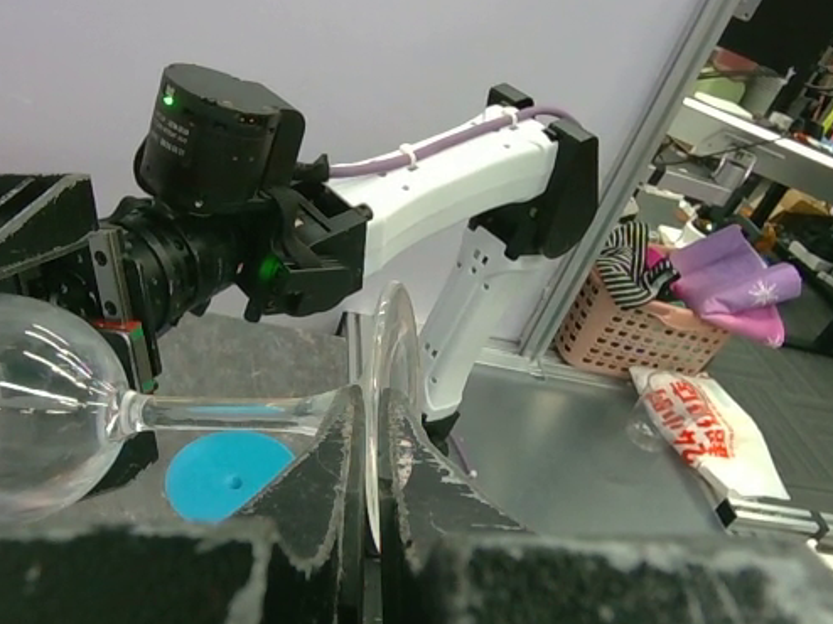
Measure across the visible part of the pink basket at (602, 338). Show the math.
Physical size ≈ 23.7 cm
Opposite edges: (569, 312), (703, 367)
Apparent size = √((703 − 569)² + (367 − 312)²) = 145 px
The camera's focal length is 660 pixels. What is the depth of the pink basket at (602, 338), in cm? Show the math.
Depth = focal length × physical size ÷ apparent size = 660 × 23.7 ÷ 145 = 107.9 cm
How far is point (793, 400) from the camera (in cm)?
285.3
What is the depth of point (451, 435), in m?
0.846
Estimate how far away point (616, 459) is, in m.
0.905
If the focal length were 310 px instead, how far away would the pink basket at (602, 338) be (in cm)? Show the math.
Depth = focal length × physical size ÷ apparent size = 310 × 23.7 ÷ 145 = 50.7 cm
